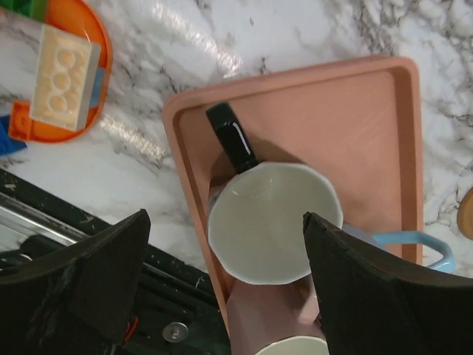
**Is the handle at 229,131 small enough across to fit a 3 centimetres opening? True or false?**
True.

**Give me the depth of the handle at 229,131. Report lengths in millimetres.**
Depth: 165 millimetres.

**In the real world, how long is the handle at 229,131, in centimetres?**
around 4.1 centimetres

